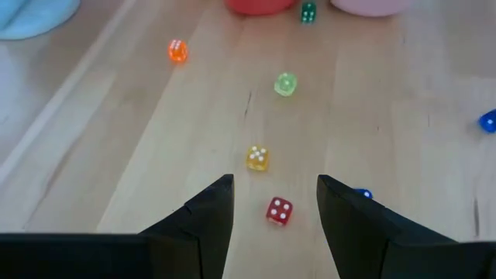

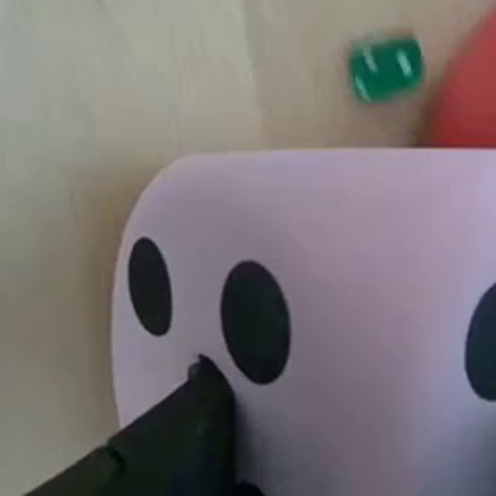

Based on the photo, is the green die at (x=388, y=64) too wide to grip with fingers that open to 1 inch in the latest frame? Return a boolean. False
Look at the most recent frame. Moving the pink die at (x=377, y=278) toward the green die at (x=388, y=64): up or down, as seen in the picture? Up.
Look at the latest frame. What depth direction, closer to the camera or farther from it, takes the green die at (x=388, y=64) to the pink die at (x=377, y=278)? Closer.
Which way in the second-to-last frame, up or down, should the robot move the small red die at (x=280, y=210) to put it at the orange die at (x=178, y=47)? Up.
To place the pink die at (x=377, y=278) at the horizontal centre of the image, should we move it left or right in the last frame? Left.
